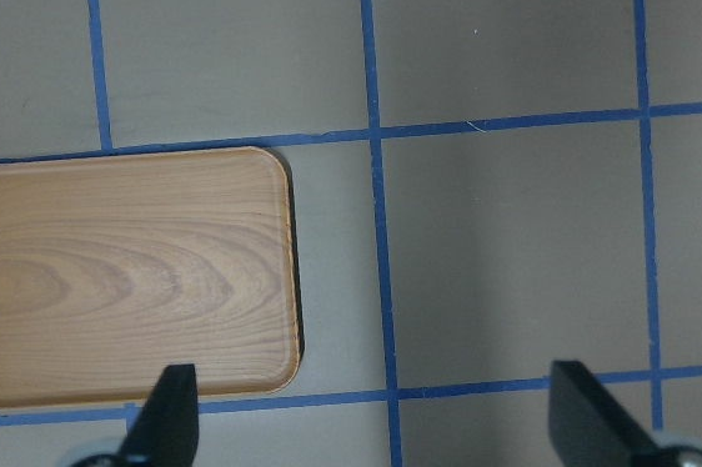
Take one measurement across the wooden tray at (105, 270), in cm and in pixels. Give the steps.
True size ≈ 22.3 cm
Edges: (114, 158), (131, 398)
Apparent size = √((131 - 114)² + (398 - 158)²) = 241 px
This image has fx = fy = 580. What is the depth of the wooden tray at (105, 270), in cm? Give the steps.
Distance from the camera = focal length × true size / apparent size = 580 × 22.3 / 241 = 53.7 cm
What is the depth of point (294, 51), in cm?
52.2
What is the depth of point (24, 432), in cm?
53.8
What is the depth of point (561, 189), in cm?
52.4
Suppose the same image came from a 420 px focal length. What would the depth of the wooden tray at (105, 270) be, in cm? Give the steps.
Distance from the camera = focal length × true size / apparent size = 420 × 22.3 / 241 = 38.9 cm
